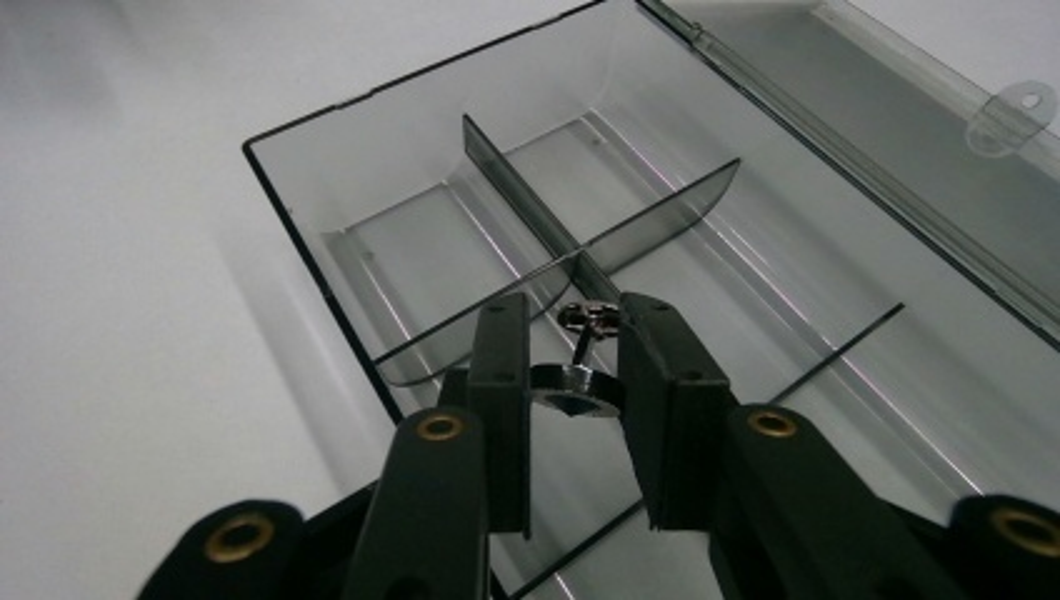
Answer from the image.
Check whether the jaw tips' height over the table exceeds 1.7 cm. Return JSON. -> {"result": true}
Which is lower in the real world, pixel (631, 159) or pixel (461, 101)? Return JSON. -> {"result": "pixel (631, 159)"}
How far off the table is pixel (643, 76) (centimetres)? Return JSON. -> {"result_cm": 1.9}
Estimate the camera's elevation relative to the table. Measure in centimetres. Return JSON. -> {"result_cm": 14.5}
